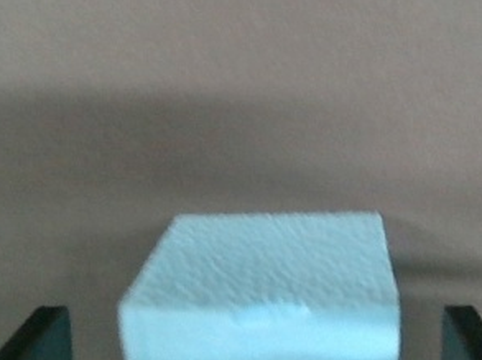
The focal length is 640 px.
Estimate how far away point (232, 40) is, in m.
0.180
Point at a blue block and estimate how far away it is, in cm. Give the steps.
Pixel: (260, 316)
Opposite edges: (125, 355), (397, 355)
Apparent size = 397 - 125 = 272 px
Physical size ≈ 5.4 cm
Distance from the camera = focal length · physical size / apparent size = 640 · 5.4 / 272 = 12.7 cm
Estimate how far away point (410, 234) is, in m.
0.188
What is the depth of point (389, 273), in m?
0.144
